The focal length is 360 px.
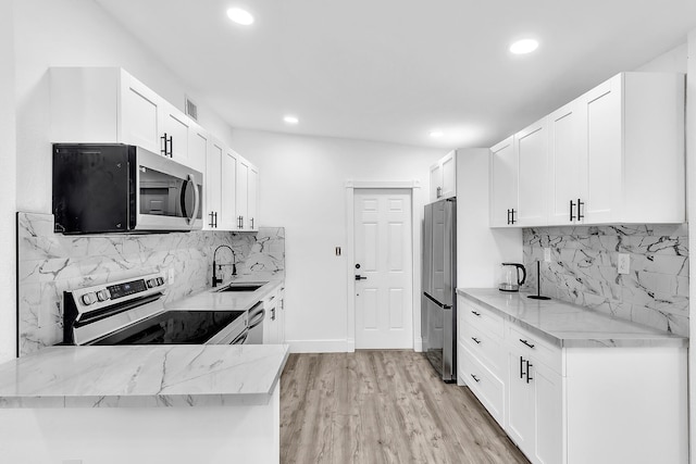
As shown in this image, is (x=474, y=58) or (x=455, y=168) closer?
(x=474, y=58)

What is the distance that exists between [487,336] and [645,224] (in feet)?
4.24

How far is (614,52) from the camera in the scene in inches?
80.1

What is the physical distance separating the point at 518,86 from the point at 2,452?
3283mm

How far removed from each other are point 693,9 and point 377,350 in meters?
3.96

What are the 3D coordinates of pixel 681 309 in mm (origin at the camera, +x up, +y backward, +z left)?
(-405, -1901, -1750)

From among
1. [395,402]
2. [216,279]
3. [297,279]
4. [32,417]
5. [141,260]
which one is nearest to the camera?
[32,417]

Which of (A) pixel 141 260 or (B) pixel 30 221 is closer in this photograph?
(B) pixel 30 221

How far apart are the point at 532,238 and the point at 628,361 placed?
1.59 m

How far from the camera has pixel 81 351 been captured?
1603 millimetres

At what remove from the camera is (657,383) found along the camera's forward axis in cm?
185

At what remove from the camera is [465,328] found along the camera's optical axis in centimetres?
327

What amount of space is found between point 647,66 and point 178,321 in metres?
3.25

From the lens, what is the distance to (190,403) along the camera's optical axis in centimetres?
117

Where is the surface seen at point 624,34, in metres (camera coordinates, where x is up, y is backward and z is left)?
(1.01, -1.85, -1.41)

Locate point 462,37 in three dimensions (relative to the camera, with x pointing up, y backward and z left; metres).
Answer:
(1.09, -2.03, -0.64)

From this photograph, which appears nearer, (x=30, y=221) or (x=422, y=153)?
(x=30, y=221)

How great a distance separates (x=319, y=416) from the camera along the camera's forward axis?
2.85m

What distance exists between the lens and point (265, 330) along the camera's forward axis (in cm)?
332

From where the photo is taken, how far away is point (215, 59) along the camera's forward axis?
2568mm

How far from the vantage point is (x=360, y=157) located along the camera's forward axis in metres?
4.49

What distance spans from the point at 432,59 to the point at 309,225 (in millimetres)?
2593

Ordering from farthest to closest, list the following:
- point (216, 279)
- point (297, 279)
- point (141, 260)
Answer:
point (297, 279), point (216, 279), point (141, 260)
